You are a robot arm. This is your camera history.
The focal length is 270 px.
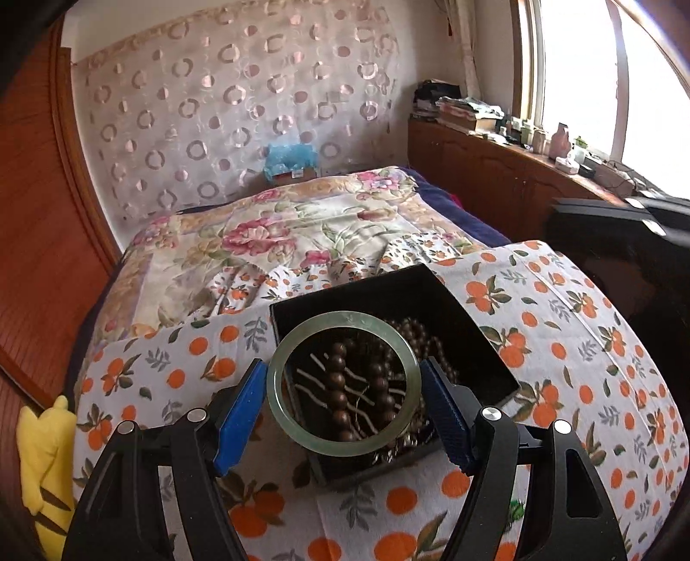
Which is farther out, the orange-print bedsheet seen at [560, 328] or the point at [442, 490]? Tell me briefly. Probably the orange-print bedsheet seen at [560, 328].
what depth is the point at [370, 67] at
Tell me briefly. That's 138.2 cm.
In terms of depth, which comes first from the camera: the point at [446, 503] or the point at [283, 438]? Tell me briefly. The closer one is the point at [446, 503].
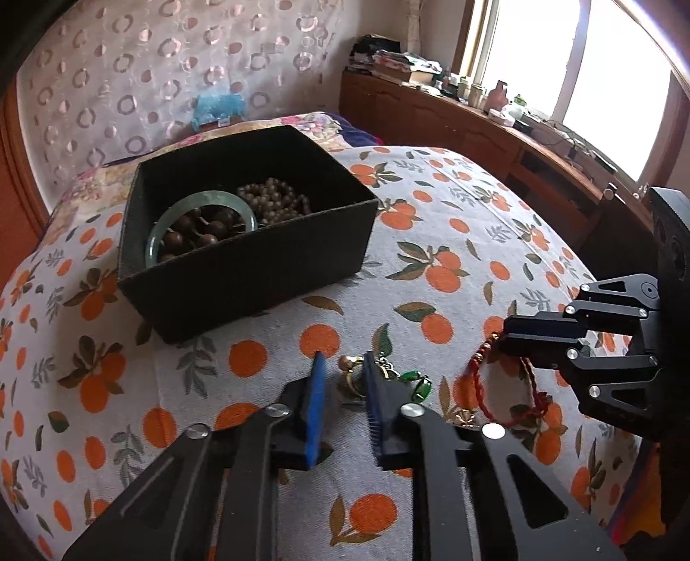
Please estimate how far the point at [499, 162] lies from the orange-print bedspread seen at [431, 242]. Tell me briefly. It's about 119.2 cm.
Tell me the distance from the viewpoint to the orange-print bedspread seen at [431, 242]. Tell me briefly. Its depth is about 20.1 cm.
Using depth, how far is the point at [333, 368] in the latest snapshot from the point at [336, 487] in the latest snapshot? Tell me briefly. It comes to 6.0 cm.
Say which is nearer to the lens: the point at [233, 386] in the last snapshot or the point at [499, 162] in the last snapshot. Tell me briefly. Looks like the point at [233, 386] in the last snapshot.
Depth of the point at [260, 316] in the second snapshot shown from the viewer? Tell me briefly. I'd estimate 14.3 cm.
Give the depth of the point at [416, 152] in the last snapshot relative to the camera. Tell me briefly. Around 31.1 cm.
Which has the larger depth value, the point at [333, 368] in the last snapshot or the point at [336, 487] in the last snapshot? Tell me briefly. That's the point at [333, 368] in the last snapshot.
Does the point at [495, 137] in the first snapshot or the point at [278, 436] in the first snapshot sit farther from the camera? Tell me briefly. The point at [495, 137] in the first snapshot is farther.
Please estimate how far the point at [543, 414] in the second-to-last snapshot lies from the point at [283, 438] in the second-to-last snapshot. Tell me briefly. I'd say 21.1 cm.
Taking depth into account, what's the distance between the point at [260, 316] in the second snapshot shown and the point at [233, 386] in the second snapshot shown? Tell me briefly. About 4.3 cm, straight-line.
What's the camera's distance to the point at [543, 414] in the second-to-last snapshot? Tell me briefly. The camera is 15.8 cm from the point at [543, 414] in the second-to-last snapshot.
